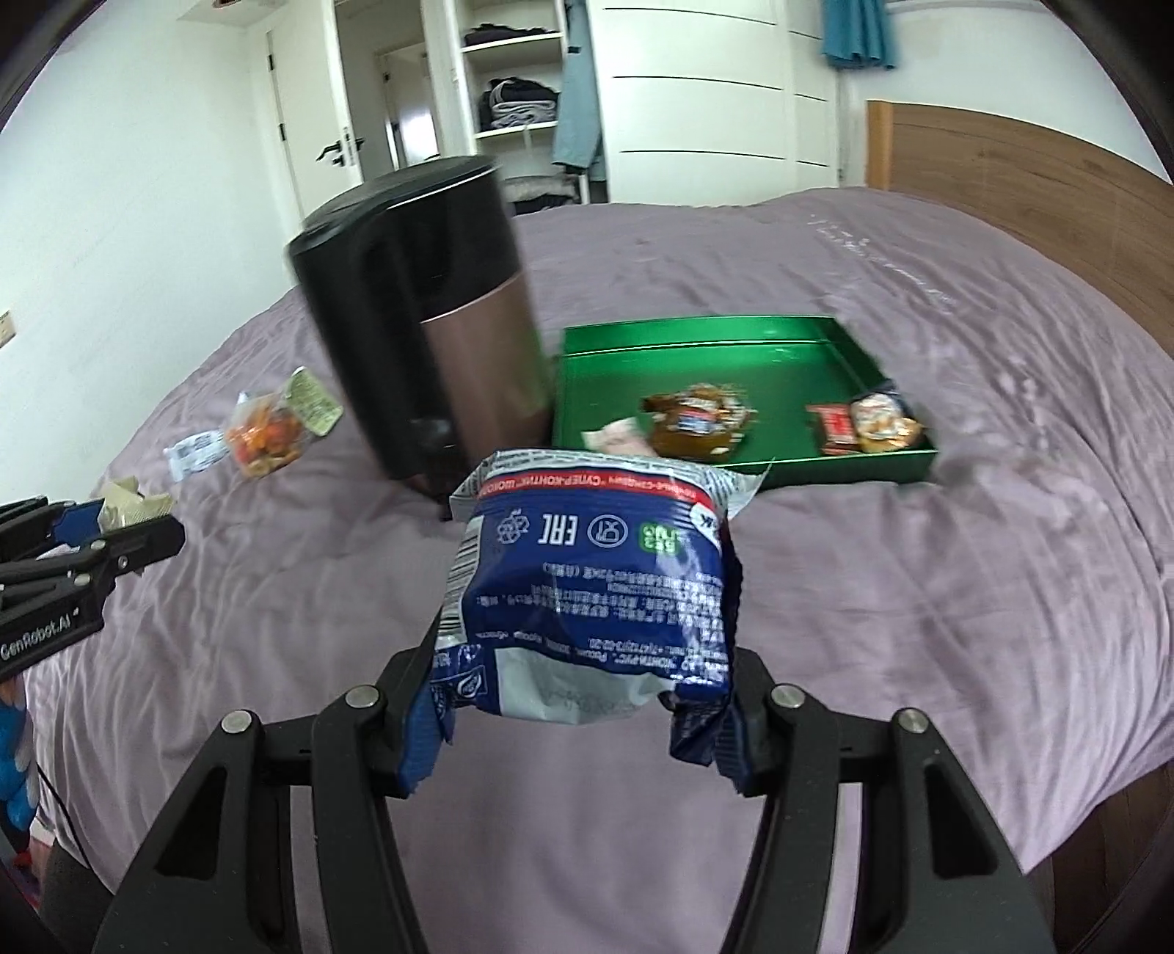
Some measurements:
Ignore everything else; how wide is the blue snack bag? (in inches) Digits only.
2.4

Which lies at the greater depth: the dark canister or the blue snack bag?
dark canister

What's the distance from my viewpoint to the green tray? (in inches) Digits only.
17.3

